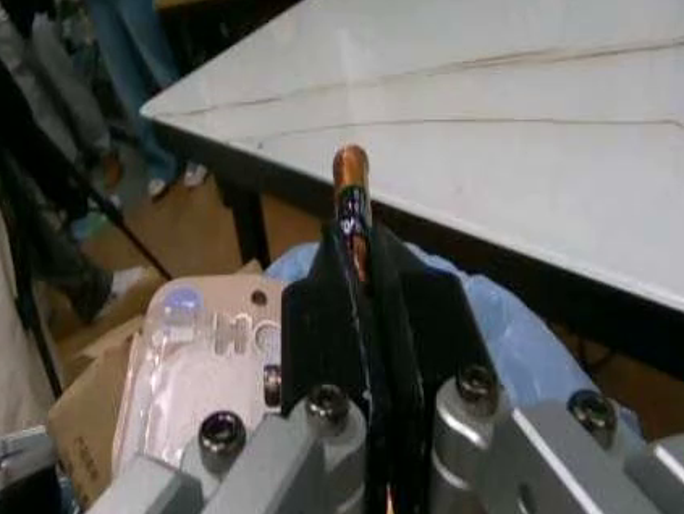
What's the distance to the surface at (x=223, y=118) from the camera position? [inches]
22.9 in
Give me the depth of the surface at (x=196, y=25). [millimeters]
2103 mm
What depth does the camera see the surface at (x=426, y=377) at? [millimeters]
94 mm
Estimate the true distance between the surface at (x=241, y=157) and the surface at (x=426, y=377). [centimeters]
44.0 cm
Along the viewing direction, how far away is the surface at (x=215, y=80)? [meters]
0.711 m
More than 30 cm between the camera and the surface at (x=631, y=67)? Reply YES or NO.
YES
